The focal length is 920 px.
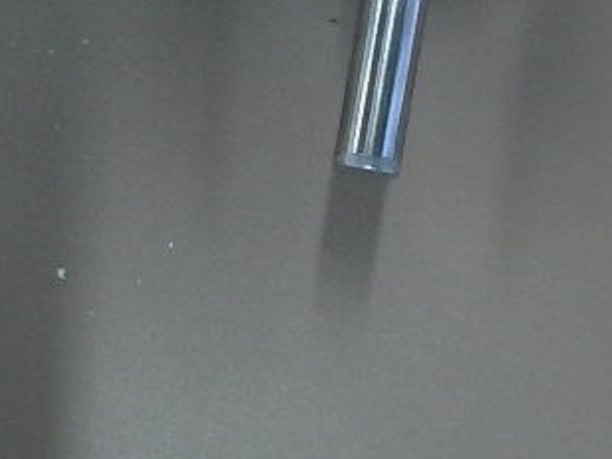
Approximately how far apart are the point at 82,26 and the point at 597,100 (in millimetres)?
172

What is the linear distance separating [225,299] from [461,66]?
0.111 meters

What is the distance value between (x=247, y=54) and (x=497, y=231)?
0.337 ft

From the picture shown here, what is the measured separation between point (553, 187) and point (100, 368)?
0.166 m

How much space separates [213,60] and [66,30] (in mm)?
48

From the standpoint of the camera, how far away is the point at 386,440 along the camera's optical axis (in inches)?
12.45

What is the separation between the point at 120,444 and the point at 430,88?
16.0cm

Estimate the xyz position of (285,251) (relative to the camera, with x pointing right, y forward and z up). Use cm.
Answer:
(-0.7, 31.0, -0.7)

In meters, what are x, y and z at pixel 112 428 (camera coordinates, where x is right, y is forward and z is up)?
(-0.066, 0.310, -0.068)

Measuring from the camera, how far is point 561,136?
31.3 centimetres

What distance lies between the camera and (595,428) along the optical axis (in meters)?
0.320

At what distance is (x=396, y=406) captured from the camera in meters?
0.316

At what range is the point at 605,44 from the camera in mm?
312

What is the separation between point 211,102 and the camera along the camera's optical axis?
306 mm

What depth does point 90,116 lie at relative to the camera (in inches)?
11.95

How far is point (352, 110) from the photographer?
0.254 metres

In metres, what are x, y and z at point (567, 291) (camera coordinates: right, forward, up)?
(0.090, 0.317, -0.021)

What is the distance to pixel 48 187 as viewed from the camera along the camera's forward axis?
0.304m
